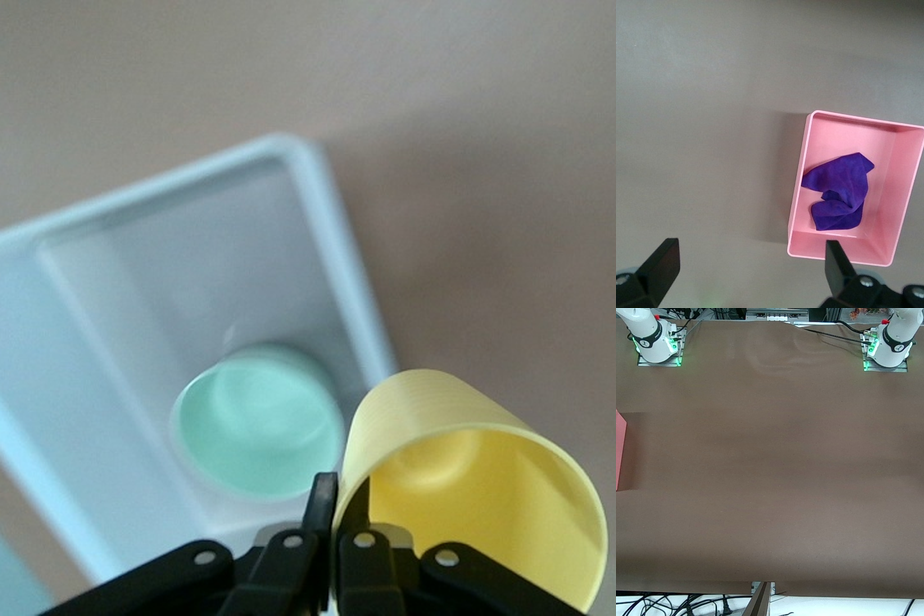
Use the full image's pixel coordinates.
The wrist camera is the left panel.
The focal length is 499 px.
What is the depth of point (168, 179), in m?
0.33
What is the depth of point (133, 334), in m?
0.38
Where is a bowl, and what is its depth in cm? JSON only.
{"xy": [258, 418], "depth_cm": 41.1}
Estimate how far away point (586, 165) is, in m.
0.31
